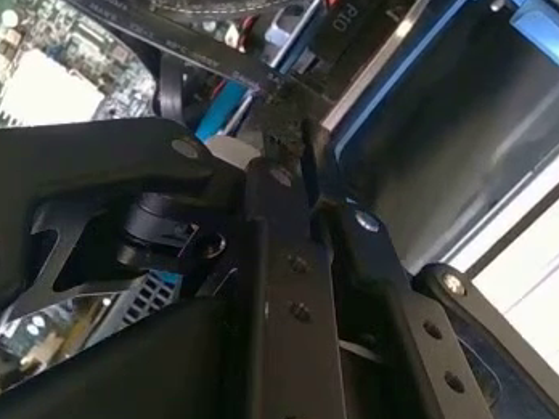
Please tell me the depth of the spot at x=437, y=379 as seen from the camera. Use centimetres.
Around 8.3 cm.
Please tell me the depth of the spot at x=206, y=414 as seen from the camera. Use centimetres.
Around 7.4 cm.
Please tell me the depth of the spot at x=275, y=353 as seen from the camera. Use centimetres.
Around 7.7 cm.
Please tell me the depth of the spot at x=522, y=362 as seen from the camera. Use centimetres.
Around 10.3 cm.
Please tell me the depth of the spot at x=111, y=389 as seen from the camera. Use centimetres.
Around 7.1 cm.
